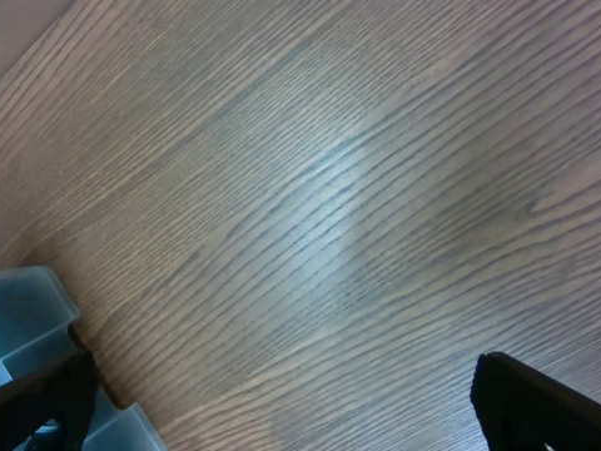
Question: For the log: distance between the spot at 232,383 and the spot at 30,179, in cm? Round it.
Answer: 28 cm

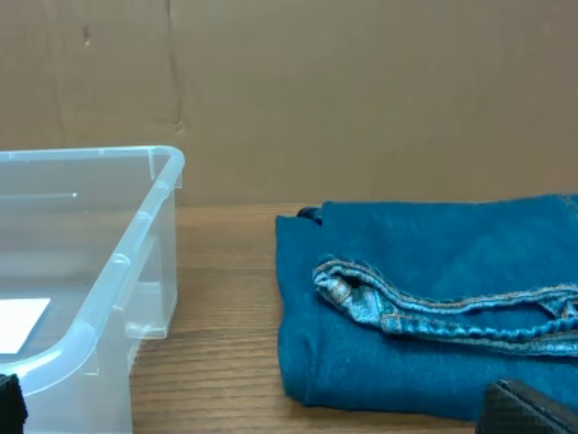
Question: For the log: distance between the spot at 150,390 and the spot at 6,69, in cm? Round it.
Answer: 45 cm

